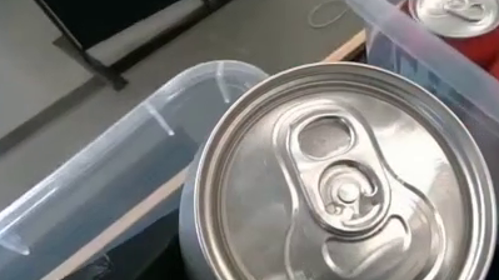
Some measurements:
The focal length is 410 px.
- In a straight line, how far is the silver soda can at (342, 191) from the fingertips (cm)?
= 3.1
